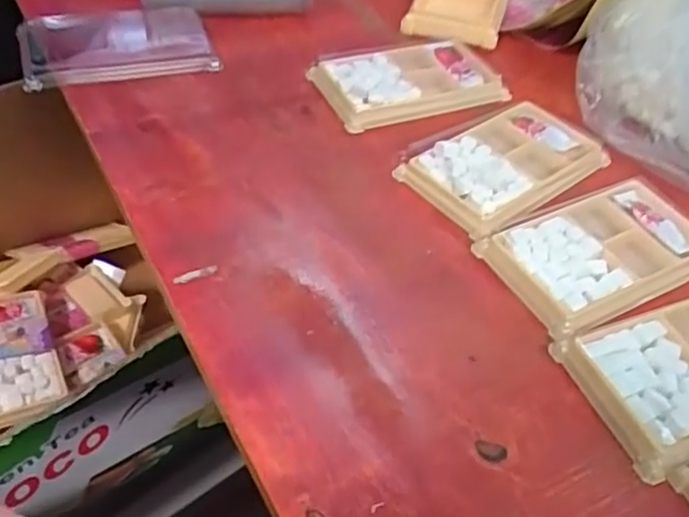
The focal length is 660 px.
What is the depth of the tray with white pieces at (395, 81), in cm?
50.8
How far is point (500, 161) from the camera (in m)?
0.441
